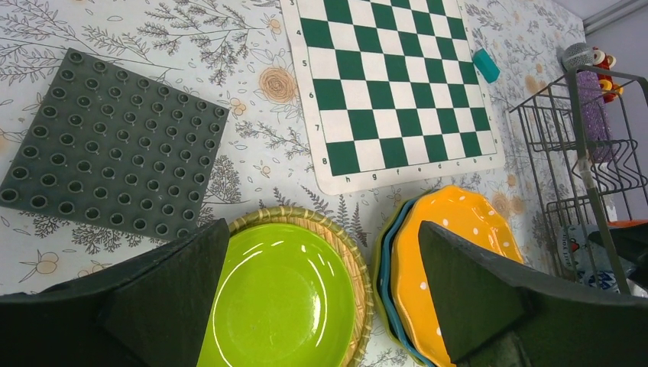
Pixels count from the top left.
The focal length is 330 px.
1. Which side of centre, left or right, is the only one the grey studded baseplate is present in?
left
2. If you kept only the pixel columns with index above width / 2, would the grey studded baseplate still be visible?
no
